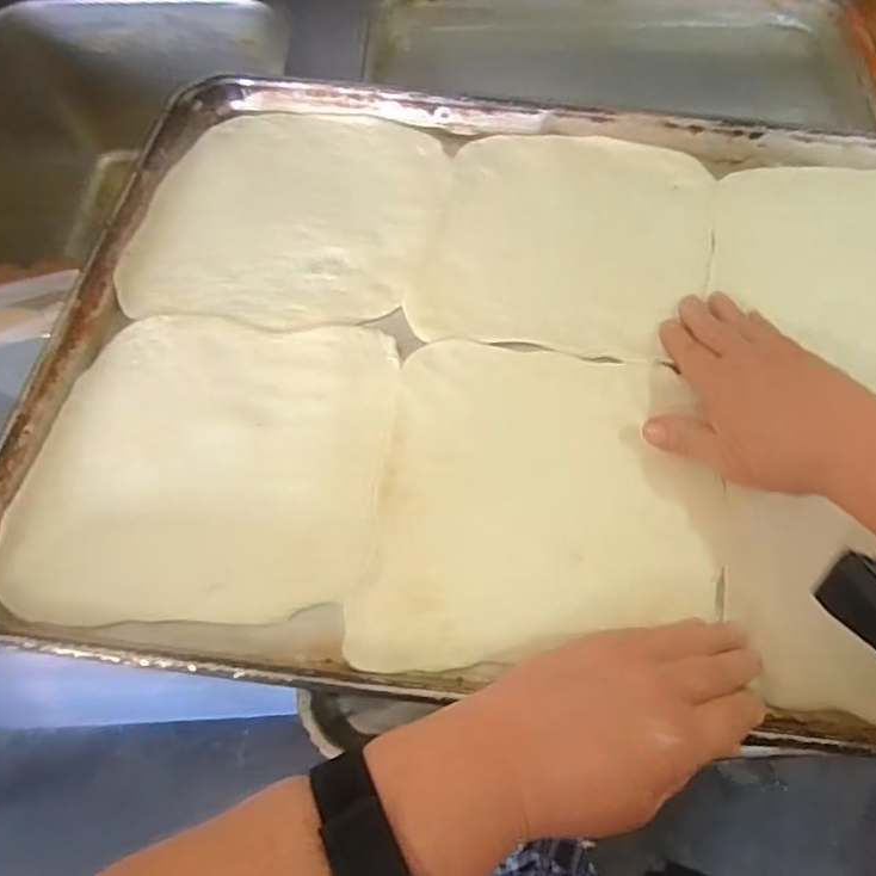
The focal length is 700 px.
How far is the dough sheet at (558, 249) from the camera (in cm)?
47.0
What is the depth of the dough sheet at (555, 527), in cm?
39.2
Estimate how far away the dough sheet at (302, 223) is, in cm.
47.9
